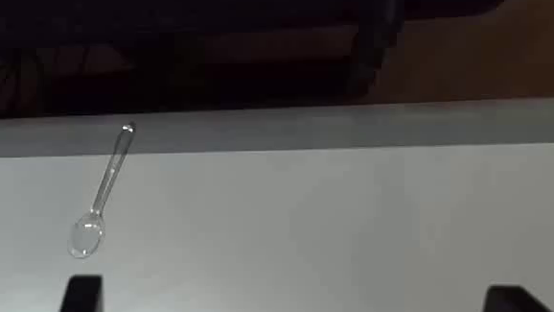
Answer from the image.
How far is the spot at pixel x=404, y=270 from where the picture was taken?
around 57.2 cm

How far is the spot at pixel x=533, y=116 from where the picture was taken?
around 58.0 cm

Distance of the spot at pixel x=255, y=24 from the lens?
around 57.6 cm

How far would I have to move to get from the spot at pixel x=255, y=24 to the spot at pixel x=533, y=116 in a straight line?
around 22.3 cm

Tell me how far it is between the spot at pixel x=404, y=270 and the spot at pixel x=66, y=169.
around 29.1 cm

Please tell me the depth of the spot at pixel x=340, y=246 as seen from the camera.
around 57.5 cm

